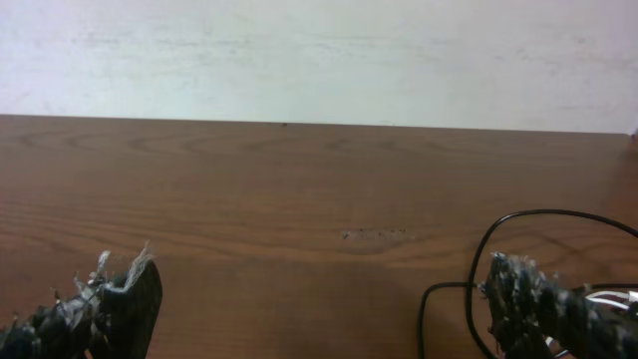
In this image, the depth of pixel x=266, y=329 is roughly 0.260 metres.
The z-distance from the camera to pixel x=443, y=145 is 0.536 metres.
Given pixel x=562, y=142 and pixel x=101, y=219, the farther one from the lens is pixel x=562, y=142.
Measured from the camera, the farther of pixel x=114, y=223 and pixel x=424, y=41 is pixel x=424, y=41.
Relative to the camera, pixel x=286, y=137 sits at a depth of 0.553 metres.
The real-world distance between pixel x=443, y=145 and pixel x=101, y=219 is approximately 0.498 metres.
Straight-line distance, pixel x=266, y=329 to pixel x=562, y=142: 0.579 metres.
